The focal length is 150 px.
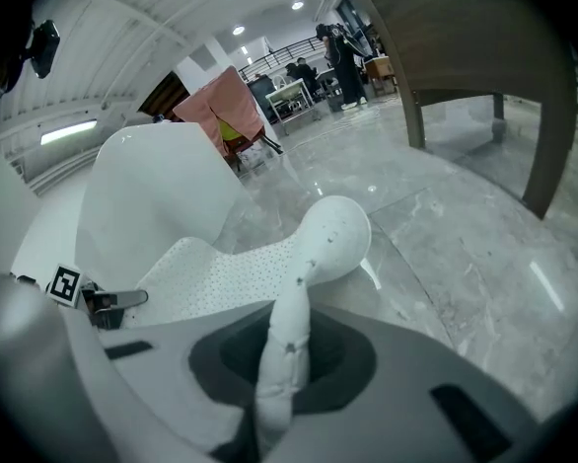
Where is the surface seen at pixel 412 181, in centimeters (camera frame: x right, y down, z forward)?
(30.3, -12.3, 29.1)

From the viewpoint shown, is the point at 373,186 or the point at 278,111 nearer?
the point at 373,186

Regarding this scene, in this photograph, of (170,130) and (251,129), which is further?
(251,129)

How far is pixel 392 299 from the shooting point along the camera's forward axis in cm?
17.0

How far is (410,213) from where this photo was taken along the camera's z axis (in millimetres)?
242

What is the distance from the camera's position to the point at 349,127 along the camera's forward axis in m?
0.901

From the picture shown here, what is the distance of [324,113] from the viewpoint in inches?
97.88

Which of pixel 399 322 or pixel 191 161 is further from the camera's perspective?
pixel 191 161

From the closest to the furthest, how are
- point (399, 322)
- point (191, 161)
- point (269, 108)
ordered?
1. point (399, 322)
2. point (191, 161)
3. point (269, 108)

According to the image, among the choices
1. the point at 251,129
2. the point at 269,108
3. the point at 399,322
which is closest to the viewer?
the point at 399,322

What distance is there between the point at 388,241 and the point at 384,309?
0.118 m

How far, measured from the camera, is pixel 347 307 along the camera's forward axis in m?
0.192

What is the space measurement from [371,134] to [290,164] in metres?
0.478

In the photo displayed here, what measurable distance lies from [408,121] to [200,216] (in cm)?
83.0

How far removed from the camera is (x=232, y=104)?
91.7cm

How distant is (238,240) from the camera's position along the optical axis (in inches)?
19.50

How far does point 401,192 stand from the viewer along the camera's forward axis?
288mm

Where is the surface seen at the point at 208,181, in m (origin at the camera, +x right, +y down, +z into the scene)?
(-0.418, -0.261, 0.695)

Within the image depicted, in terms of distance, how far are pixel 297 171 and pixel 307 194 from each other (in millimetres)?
281

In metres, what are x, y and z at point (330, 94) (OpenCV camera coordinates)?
(0.813, -2.654, 2.199)

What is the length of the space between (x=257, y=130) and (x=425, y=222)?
135.1 centimetres

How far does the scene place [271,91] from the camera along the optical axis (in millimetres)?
2174
